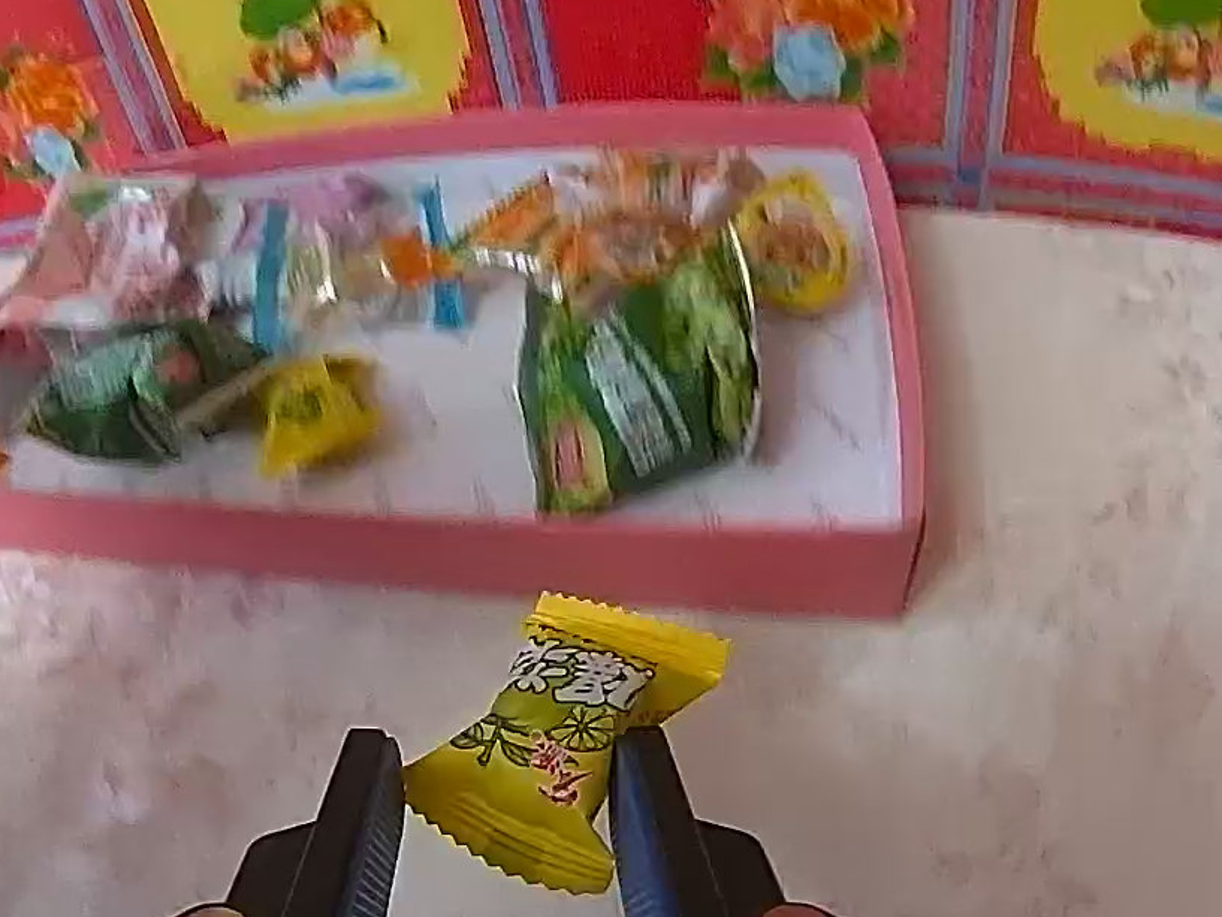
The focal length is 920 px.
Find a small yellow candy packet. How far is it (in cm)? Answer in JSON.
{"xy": [552, 756], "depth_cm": 11.3}
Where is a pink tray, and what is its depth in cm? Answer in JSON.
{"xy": [447, 552], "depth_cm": 19.0}
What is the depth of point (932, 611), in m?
0.180
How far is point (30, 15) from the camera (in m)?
0.280
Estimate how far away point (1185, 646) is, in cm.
15.7
